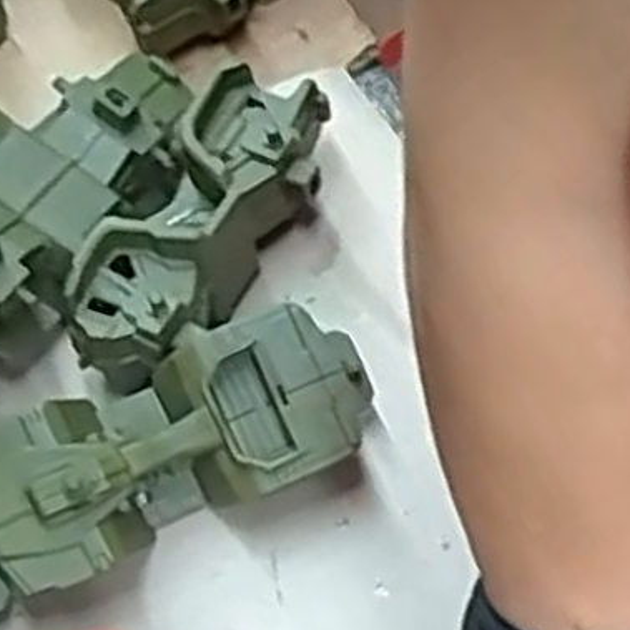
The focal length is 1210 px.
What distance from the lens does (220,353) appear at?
0.558m

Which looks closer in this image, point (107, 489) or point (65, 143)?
point (107, 489)

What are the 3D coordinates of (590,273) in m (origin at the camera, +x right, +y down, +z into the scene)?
(0.059, -0.009, 0.257)

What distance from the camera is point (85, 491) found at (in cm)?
52.5

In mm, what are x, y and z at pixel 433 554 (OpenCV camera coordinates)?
(54, 111, 556)

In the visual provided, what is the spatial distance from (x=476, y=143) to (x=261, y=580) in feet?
1.217

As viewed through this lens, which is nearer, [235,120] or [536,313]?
[536,313]

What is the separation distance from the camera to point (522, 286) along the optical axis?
10.08 inches

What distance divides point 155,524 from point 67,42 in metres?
0.343

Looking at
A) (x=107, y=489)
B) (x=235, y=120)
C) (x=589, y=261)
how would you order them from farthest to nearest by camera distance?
1. (x=235, y=120)
2. (x=107, y=489)
3. (x=589, y=261)

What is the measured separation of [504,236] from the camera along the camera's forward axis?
249 mm

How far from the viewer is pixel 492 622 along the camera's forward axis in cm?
35.5

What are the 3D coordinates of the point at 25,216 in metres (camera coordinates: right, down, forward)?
(-0.139, -0.046, 0.630)

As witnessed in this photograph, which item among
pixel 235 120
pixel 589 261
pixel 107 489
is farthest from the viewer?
pixel 235 120

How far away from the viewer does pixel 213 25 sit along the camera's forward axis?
0.757 m

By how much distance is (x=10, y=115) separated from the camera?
72.6 centimetres

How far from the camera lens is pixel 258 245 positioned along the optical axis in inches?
26.56

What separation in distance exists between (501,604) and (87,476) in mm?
235

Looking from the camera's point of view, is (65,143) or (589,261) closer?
(589,261)

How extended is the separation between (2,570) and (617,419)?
0.351 m

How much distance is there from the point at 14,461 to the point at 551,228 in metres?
0.351

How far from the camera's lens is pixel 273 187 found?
0.654m
